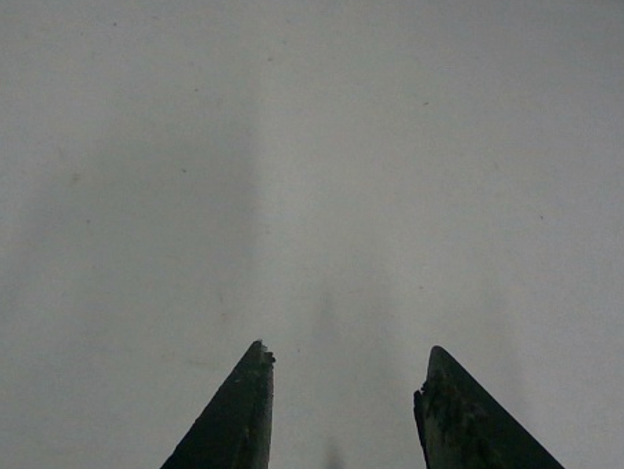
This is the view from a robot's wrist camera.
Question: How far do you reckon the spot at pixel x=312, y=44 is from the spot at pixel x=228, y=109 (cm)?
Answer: 5.4 cm

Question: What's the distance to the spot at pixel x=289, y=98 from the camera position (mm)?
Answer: 215 mm

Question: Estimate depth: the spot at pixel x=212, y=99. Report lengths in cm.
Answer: 20.7 cm

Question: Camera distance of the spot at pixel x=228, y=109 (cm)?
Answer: 20.6 cm

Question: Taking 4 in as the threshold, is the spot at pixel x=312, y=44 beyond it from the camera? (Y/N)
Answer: Y

